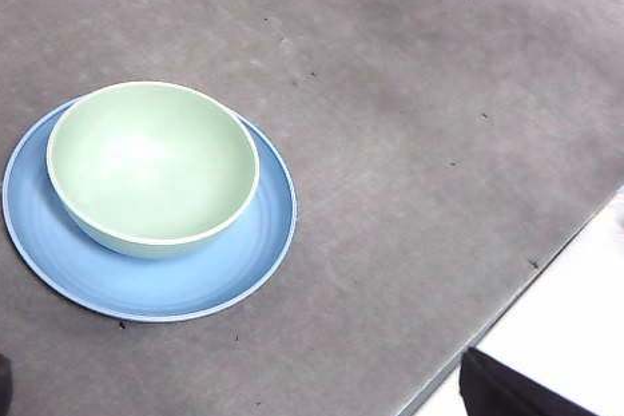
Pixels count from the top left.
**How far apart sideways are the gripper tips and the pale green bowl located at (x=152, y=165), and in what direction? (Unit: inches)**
2.6in to the left

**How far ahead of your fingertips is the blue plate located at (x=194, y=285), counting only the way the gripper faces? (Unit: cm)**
~25.9cm

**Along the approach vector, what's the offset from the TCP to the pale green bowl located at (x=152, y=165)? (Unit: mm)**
~343mm

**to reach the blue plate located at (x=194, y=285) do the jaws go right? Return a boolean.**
False

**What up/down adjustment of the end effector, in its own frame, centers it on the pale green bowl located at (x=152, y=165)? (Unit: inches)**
2.0in down

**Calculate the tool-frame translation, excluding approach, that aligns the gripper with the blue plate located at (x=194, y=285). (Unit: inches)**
1.2in to the left and 4.3in down

